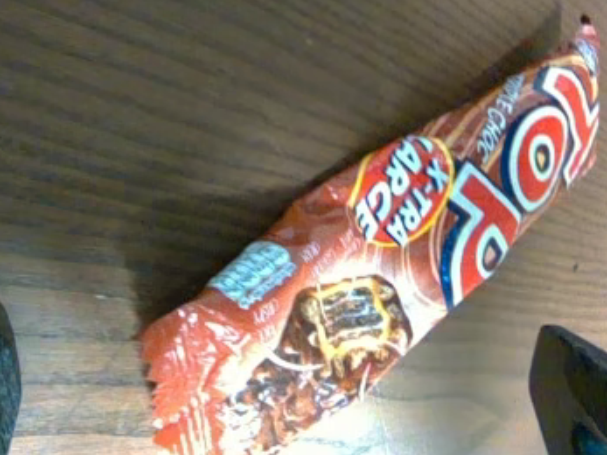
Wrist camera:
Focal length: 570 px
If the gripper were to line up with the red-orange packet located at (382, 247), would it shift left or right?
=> Right for the red-orange packet located at (382, 247).
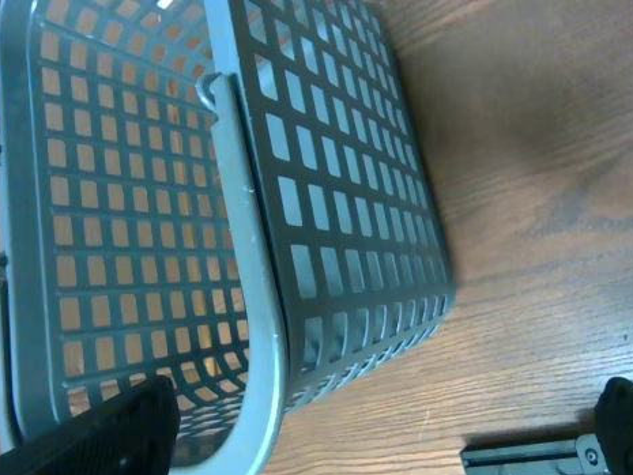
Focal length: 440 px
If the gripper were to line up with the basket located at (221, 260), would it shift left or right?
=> Left for the basket located at (221, 260).
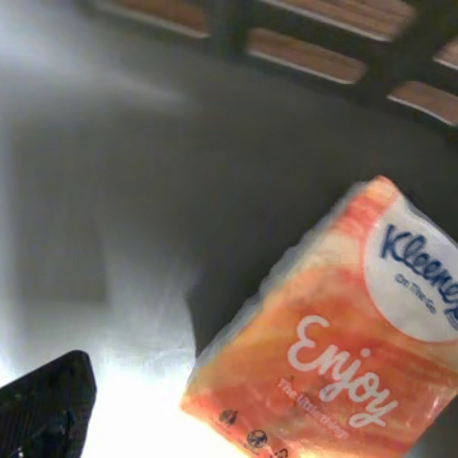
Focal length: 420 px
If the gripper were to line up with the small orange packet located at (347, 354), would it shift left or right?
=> Right for the small orange packet located at (347, 354).
